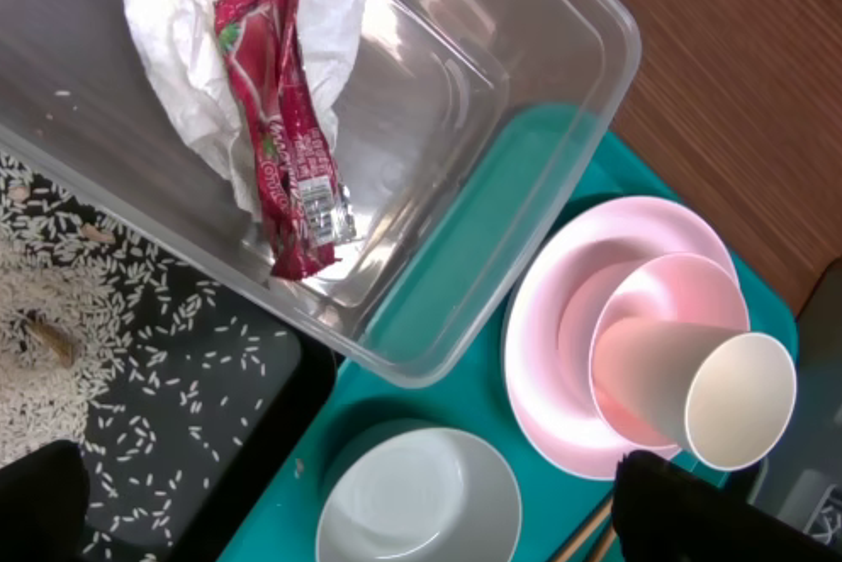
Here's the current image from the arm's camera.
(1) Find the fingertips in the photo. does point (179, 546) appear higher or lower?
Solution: lower
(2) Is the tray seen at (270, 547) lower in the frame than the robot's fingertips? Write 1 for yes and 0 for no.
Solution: 1
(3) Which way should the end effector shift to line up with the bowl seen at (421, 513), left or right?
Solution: right
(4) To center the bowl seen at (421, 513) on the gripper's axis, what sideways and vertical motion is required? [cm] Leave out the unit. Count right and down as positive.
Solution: 4.3, 21.3
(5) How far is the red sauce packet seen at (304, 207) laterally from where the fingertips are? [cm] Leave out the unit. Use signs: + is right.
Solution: -2.3
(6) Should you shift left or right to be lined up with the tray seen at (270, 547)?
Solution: left
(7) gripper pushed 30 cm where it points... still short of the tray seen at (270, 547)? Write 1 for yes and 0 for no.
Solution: 0
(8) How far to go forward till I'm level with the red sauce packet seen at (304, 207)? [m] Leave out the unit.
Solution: 0.184
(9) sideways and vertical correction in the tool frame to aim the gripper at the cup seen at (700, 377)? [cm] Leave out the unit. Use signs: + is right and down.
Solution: 17.8, 9.7
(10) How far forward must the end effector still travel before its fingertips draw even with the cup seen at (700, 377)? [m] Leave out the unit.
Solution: 0.159
